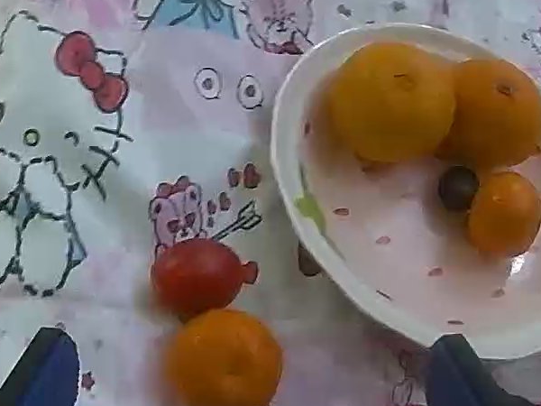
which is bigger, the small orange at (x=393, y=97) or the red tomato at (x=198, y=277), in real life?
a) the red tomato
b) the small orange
b)

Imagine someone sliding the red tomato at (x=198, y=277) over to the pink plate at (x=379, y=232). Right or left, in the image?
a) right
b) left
a)

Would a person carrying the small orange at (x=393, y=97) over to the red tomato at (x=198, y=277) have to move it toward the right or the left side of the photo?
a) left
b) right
a)

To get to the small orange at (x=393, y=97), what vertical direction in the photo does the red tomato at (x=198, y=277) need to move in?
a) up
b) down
a)

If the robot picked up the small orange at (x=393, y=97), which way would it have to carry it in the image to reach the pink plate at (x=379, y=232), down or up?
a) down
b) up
a)

